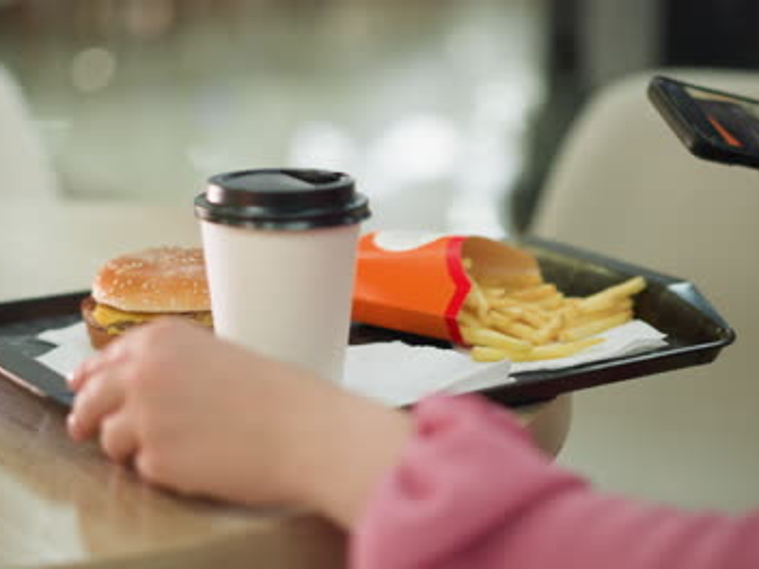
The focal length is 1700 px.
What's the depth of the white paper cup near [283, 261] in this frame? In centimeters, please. approximately 85 cm
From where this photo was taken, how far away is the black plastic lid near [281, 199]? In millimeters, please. approximately 841 mm
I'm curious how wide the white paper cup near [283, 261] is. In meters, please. approximately 0.10 m
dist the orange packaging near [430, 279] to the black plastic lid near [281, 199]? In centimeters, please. approximately 17 cm
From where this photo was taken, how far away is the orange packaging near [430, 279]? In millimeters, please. approximately 988 mm
